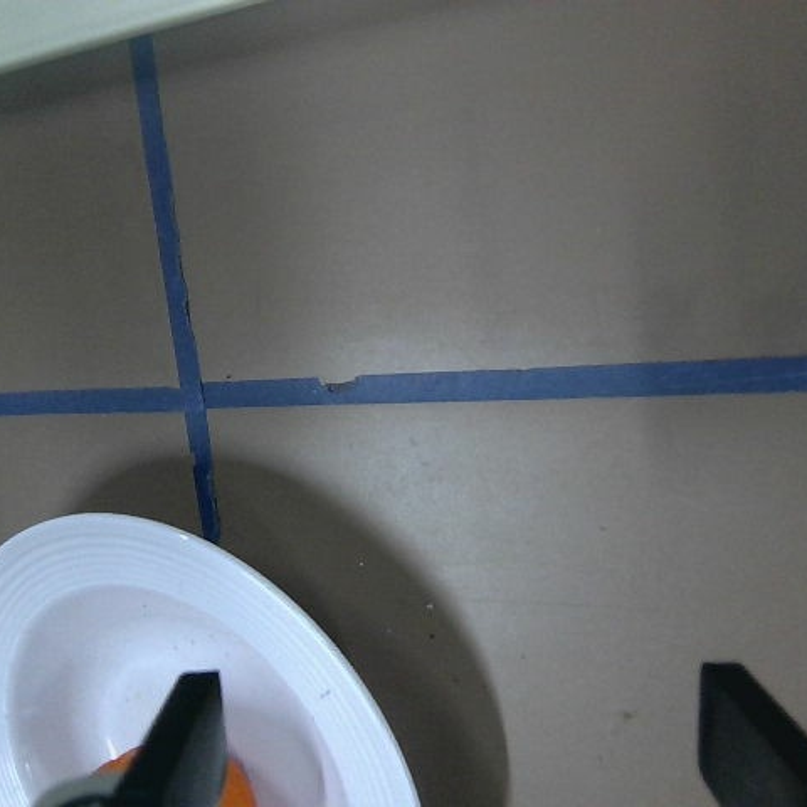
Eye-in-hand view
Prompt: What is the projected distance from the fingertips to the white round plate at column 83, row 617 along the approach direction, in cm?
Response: 14.2 centimetres

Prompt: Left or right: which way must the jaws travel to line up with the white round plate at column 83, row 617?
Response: left

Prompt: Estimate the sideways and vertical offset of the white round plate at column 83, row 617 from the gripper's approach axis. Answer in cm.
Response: 13.6 centimetres left; 4.2 centimetres down

